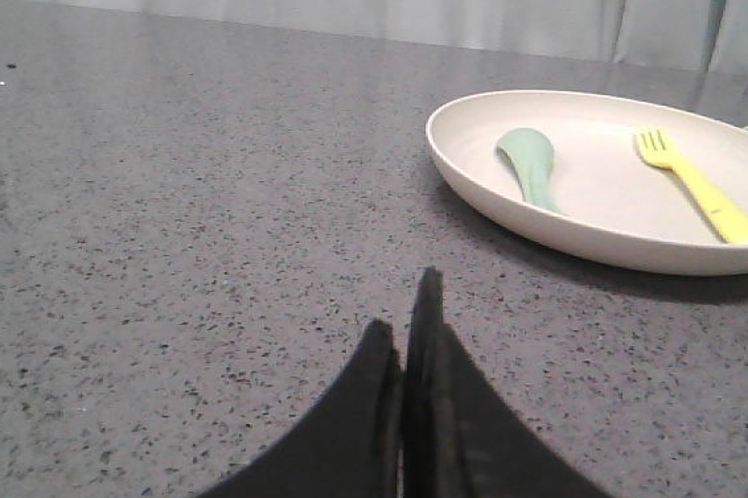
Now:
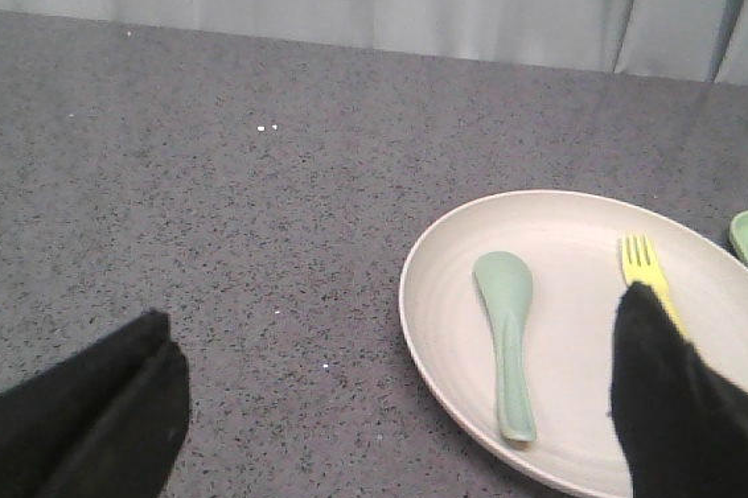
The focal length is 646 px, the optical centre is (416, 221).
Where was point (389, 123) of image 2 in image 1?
[404, 77]
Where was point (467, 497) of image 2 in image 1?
[503, 276]
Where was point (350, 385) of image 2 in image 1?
[380, 209]
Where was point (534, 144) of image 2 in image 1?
hidden
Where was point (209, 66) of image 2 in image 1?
[233, 41]
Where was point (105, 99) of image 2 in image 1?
[135, 51]
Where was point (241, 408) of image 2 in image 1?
[272, 216]
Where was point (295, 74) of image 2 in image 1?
[313, 49]
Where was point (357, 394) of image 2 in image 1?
[387, 214]
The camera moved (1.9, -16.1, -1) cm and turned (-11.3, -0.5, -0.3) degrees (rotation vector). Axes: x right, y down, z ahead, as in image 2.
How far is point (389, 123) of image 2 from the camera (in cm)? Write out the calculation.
Same point in image 1: (404, 77)
Lens distortion: small
With the camera's turn undone = (404, 77) rotated by (11.3, 0.5, 0.3) degrees = (410, -65)
Disparity in y = -65 - 123 = -188 px
Pixels from centre = -65 - 221 = -286 px
Depth = (focal length * move down - pixels from centre * move ahead) / disparity = (646 * (-16.1) - (-286) * (-1)) / (-188) = (-10400.6 - 286) / (-188) = -10686.6 / (-188) = 56.8 cm
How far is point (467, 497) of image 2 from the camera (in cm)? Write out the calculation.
Same point in image 1: (503, 276)
Lens distortion: small
With the camera's turn undone = (503, 276) rotated by (11.3, 0.5, 0.3) degrees = (509, 149)
Disparity in y = 149 - 497 = -348 px
Pixels from centre = 149 - 221 = -72 px
Depth = (focal length * move down - pixels from centre * move ahead) / disparity = (646 * (-16.1) - (-72) * (-1)) / (-348) = (-10400.6 - 72) / (-348) = -10472.6 / (-348) = 30.1 cm
